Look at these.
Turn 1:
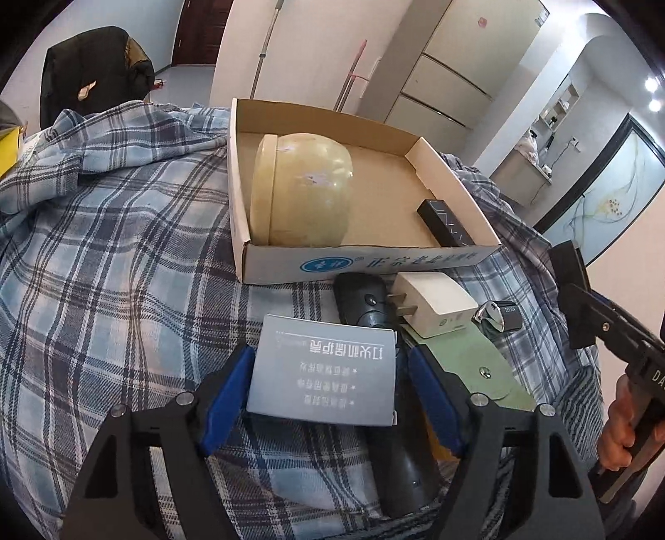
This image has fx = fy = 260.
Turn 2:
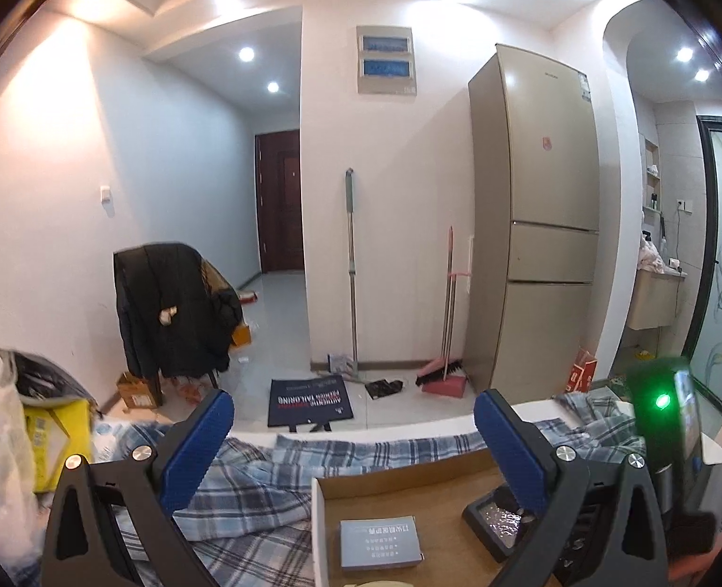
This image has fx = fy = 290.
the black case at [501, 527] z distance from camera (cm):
17.1
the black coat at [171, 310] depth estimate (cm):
110.5
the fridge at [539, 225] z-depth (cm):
102.5
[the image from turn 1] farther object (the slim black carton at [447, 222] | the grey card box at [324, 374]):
slim black carton
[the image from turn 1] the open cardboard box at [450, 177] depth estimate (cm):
26.1
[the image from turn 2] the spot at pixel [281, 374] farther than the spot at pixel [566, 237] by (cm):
70.8
